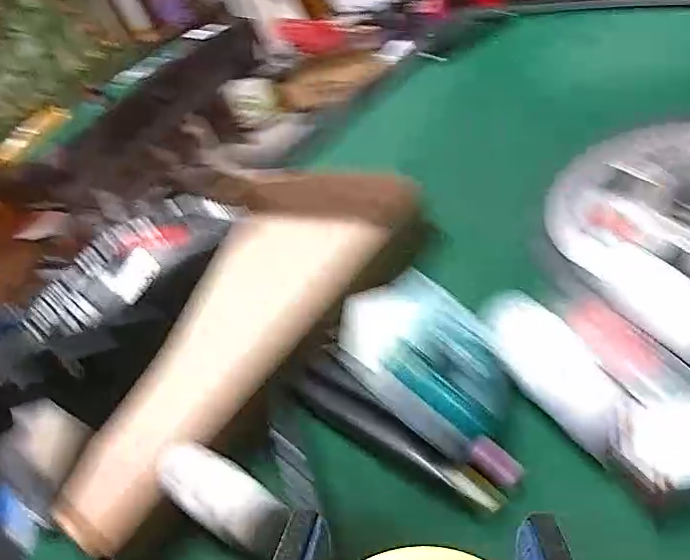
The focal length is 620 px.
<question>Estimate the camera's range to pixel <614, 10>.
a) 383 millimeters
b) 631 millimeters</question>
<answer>b</answer>
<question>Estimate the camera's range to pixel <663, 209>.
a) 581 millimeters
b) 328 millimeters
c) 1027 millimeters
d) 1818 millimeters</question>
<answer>b</answer>
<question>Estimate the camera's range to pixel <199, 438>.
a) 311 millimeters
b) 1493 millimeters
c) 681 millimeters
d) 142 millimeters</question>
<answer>a</answer>
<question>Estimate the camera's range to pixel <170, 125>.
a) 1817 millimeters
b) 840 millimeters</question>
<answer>a</answer>
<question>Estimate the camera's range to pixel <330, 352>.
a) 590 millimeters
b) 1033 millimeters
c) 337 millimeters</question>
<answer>c</answer>
